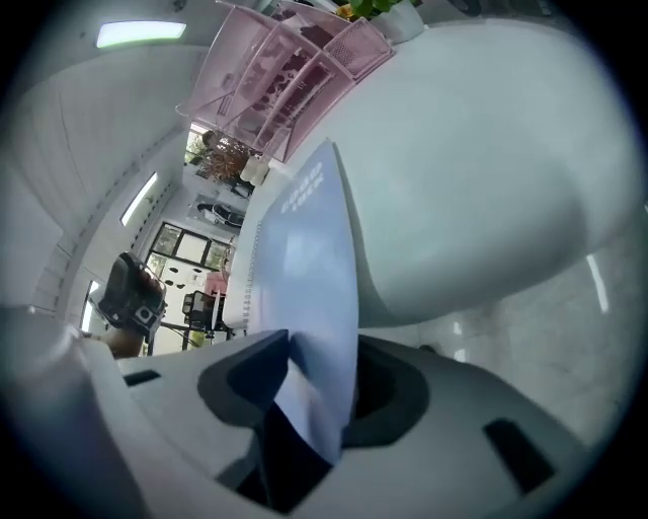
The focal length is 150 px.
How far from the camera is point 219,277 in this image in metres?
2.867

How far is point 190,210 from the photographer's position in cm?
362.3

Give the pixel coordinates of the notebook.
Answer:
(305,265)

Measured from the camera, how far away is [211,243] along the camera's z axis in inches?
161.14

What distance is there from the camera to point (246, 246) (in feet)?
1.331

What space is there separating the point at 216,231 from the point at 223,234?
0.228m

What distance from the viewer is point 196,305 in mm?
2108

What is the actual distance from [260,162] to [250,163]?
0.121 feet

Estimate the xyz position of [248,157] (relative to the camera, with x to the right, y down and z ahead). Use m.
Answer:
(-0.232, -0.351, 0.444)

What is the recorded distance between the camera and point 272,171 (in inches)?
16.70

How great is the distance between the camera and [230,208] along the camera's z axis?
173.68 inches

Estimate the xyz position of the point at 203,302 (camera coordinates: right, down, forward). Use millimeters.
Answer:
(-1883, 711, 2165)

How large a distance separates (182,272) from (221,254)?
1220 mm

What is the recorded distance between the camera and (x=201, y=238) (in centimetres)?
394.1
